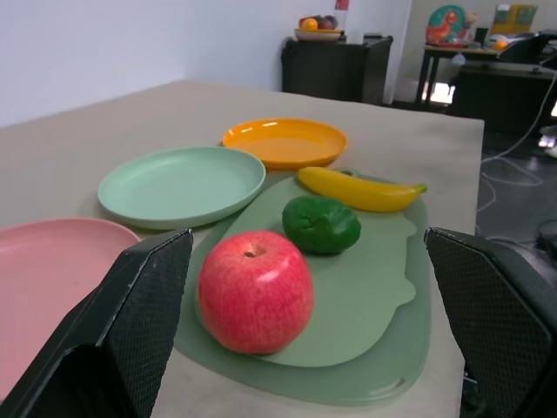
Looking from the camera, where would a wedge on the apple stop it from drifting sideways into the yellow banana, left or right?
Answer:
right
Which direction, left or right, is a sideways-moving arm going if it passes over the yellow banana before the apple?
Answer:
left
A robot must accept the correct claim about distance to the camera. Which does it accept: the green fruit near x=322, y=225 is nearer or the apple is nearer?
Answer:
the apple is nearer
